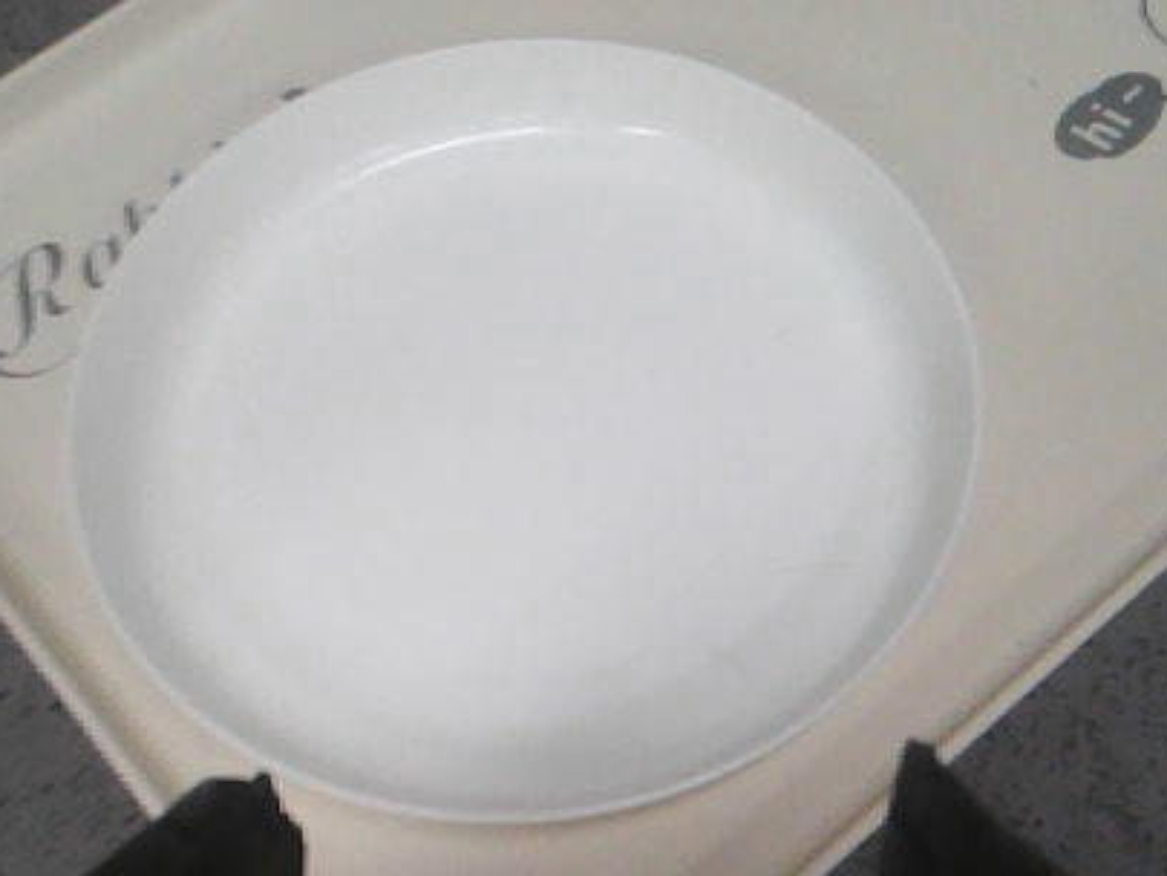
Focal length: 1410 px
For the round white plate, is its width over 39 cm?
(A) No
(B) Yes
A
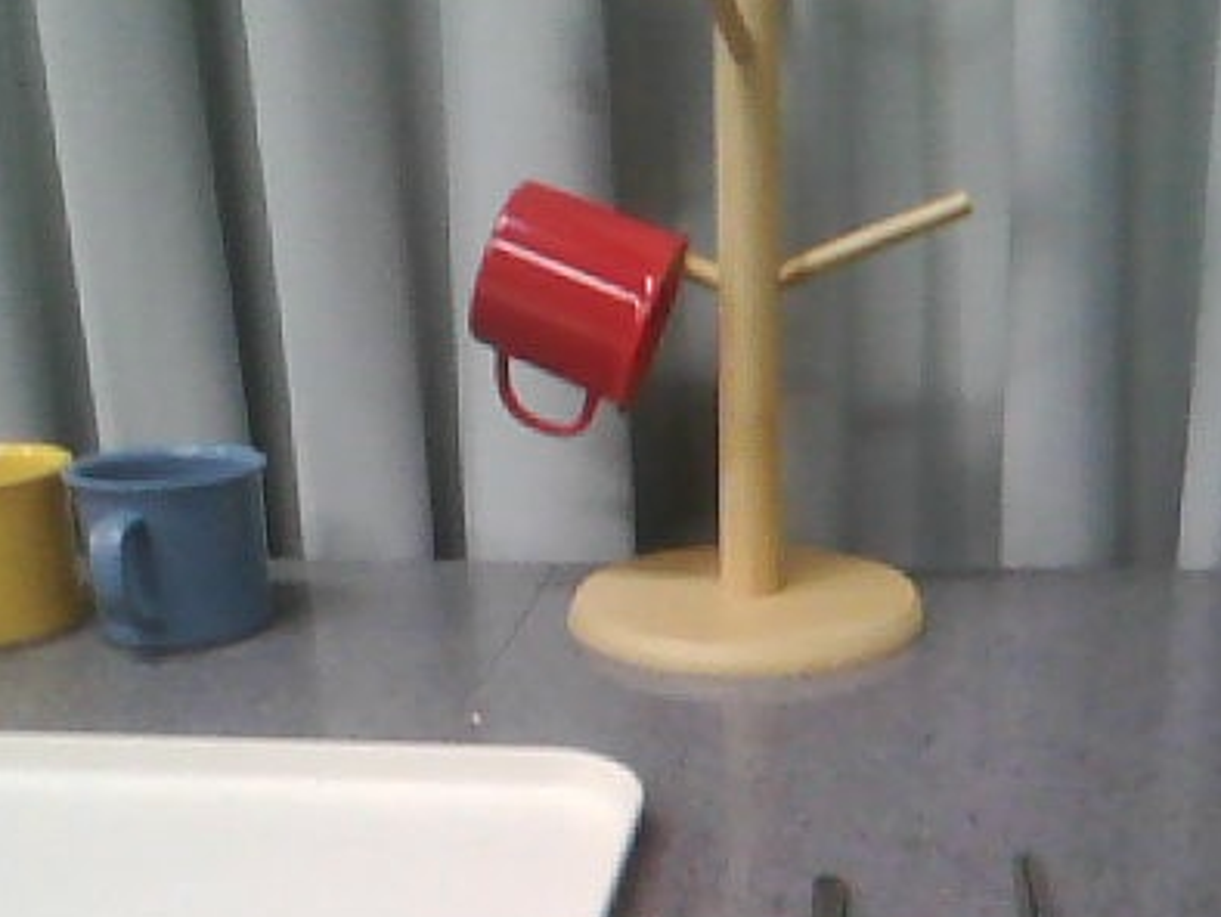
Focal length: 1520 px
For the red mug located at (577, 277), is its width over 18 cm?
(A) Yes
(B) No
B
